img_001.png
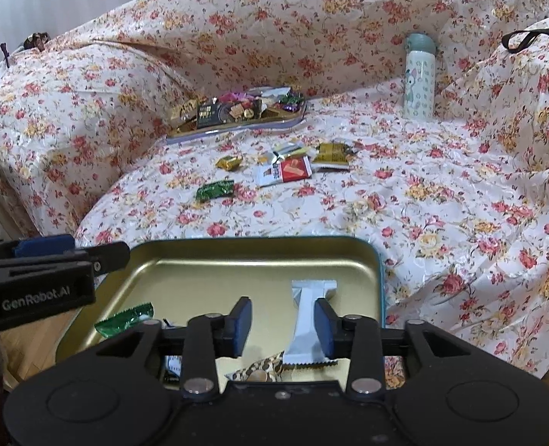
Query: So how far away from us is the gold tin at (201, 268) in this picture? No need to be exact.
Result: About 32 cm
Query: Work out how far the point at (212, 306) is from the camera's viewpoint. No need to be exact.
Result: About 28 cm
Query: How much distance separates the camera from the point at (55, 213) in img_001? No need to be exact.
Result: About 41 cm
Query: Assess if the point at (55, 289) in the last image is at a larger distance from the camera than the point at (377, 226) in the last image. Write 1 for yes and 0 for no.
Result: 0
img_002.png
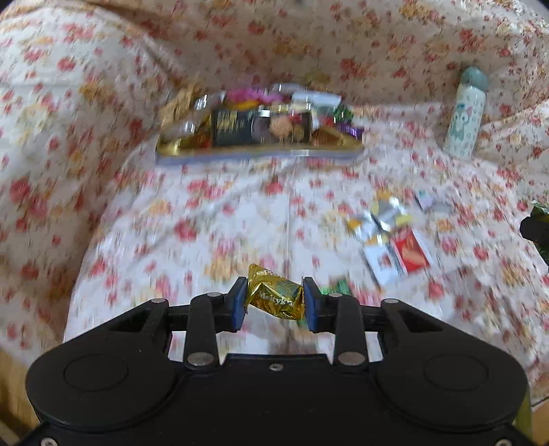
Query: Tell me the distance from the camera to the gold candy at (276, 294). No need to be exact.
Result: About 14 cm
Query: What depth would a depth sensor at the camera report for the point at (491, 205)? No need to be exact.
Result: About 32 cm
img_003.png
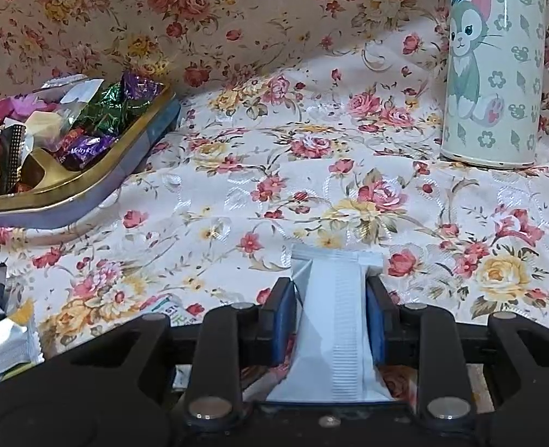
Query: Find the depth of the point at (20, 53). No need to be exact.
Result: About 37 cm
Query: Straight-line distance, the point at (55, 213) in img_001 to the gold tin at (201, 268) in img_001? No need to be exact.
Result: About 34 cm
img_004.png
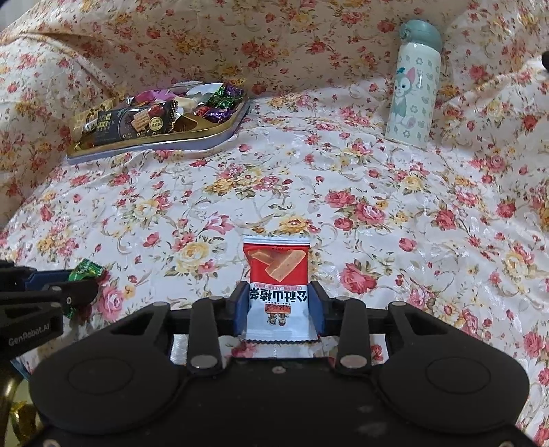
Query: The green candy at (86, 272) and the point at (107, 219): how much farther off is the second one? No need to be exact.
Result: About 6 cm
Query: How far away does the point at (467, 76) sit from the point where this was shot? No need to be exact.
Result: About 26 cm
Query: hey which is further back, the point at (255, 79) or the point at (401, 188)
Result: The point at (255, 79)
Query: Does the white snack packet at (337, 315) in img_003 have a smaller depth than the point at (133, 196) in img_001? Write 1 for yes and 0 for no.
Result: 1
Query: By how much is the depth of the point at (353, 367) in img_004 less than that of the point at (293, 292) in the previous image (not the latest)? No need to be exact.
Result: 7 cm
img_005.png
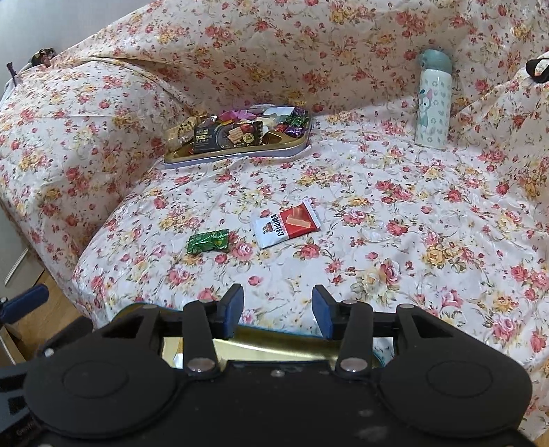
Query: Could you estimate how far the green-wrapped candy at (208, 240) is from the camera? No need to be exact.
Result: About 32 cm
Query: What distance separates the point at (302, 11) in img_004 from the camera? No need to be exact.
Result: About 27 cm
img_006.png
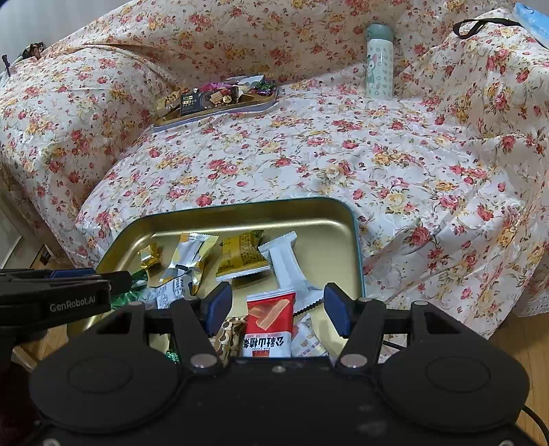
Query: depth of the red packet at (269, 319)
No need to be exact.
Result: About 20 cm
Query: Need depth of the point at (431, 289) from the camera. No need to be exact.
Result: About 28 cm
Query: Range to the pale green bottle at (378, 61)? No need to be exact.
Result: About 46 cm
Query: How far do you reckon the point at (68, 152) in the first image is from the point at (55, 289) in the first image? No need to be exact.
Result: About 49 cm
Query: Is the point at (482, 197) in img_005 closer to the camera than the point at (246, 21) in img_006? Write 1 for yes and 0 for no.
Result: 1
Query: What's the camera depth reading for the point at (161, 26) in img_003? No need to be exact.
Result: About 32 cm
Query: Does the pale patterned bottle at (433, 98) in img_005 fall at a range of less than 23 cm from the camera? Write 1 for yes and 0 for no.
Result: 0
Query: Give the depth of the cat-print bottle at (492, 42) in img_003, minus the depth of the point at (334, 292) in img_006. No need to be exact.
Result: 8 cm
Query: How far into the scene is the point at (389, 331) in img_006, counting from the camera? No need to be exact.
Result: About 8 cm
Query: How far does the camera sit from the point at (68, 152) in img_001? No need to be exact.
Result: About 43 cm
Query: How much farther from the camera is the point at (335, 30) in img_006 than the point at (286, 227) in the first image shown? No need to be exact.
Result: 16 cm
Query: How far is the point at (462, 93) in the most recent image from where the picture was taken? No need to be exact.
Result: About 32 cm
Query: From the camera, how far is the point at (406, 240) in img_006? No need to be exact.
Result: About 26 cm
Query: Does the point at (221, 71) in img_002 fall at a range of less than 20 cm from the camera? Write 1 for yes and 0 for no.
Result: 0
